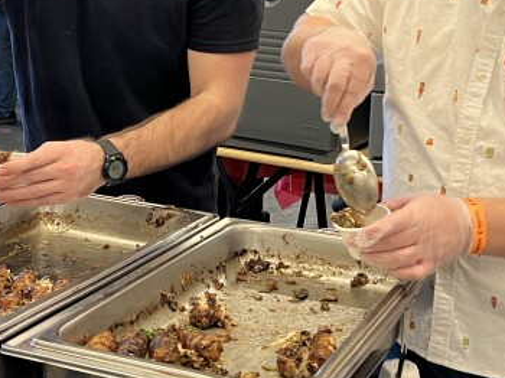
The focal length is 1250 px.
Give the depth of the plastic glove at column 417, row 235 relative to the camera. [meters] Just the number.
1.48
How far into the scene is point column 121, row 39, counting from the camera? [meters] Just the number.
2.13
Quick one: depth of point column 221, row 269? [meters] Just the number.
1.84
